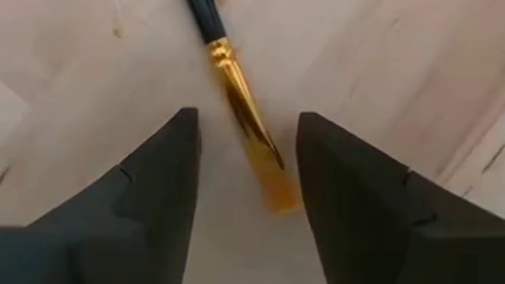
Give the straight-line distance between the orange bristles at (257, 144) and the tool tip. Give it in meters.

0.004 meters

